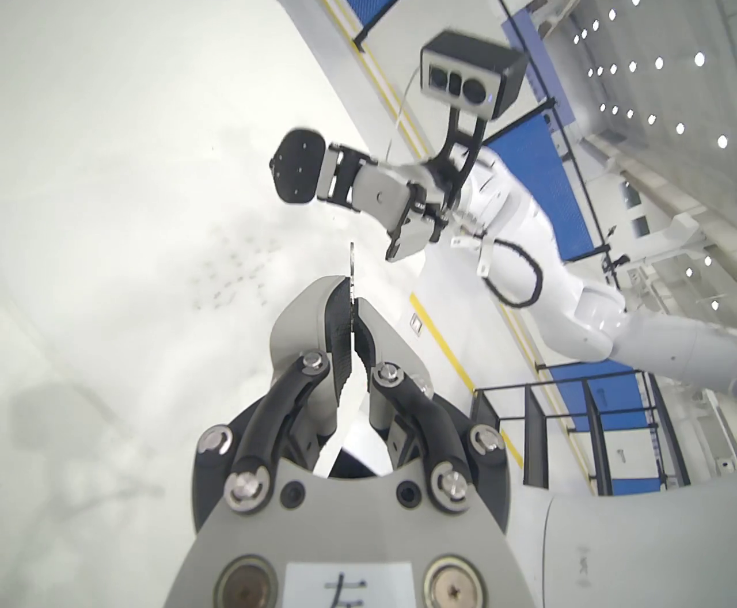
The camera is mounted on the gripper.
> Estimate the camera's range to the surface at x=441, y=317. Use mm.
About 2236 millimeters.
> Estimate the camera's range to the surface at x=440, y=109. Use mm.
About 2432 millimeters.
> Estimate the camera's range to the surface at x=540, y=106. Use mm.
About 2042 millimeters.
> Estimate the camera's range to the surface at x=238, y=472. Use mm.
About 61 millimeters.
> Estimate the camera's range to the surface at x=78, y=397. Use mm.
About 170 millimeters.
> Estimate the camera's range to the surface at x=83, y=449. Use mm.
About 165 millimeters.
